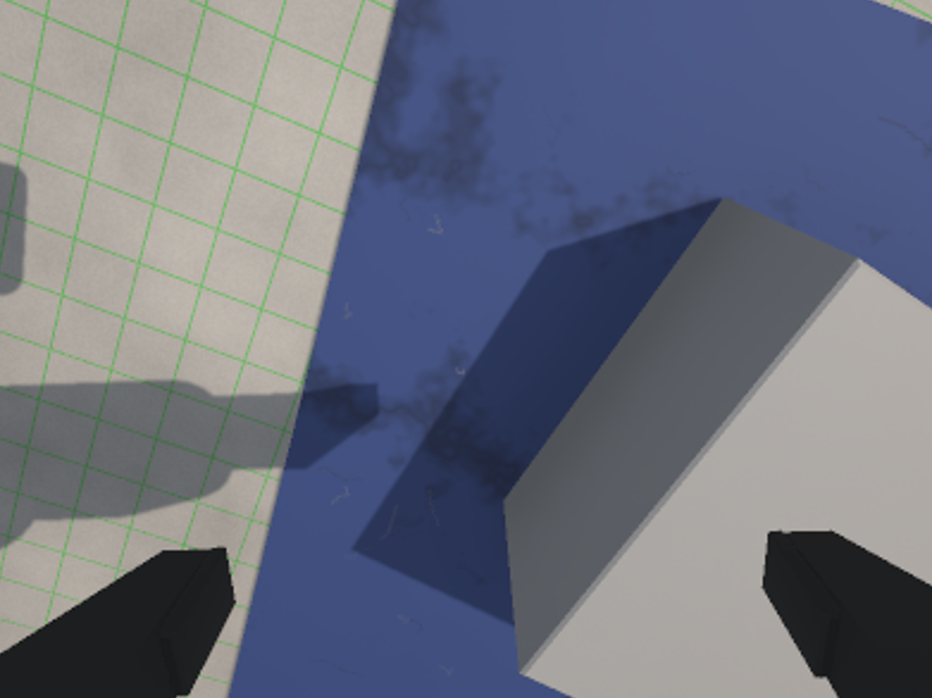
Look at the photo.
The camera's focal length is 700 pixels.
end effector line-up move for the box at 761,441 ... Right 48 mm, up 0 mm
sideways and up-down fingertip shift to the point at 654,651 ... Right 33 mm, down 48 mm
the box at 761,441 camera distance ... 127 mm
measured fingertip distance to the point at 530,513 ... 92 mm
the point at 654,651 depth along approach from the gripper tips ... 38 mm
